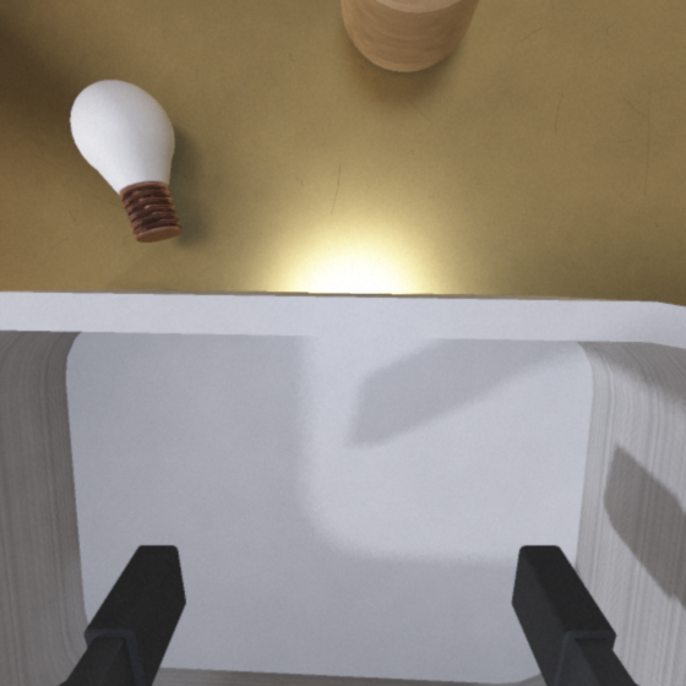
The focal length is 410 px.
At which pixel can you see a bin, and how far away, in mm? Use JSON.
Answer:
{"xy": [339, 478], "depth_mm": 142}

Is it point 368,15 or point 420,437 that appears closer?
point 368,15

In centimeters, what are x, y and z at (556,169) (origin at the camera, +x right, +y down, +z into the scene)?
(6.7, -5.5, 12.8)

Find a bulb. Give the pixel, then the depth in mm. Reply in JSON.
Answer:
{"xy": [130, 152], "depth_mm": 110}

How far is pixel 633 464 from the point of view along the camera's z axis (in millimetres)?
114

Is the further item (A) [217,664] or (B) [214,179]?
(A) [217,664]

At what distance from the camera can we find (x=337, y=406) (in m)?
0.138

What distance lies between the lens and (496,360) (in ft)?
0.440

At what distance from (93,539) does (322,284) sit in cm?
12.5

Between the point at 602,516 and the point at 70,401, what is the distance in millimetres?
181

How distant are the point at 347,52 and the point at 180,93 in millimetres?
54

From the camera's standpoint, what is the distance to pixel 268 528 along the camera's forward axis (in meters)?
0.146

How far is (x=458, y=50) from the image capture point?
124 mm

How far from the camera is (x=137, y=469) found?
0.474 feet

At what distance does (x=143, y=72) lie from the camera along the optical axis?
0.129 meters

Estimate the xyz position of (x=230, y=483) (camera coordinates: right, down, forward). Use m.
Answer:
(-0.040, 0.050, 0.144)

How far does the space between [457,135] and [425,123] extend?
0.42 inches

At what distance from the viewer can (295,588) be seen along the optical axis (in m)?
0.148

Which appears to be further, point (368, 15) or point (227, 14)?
point (227, 14)
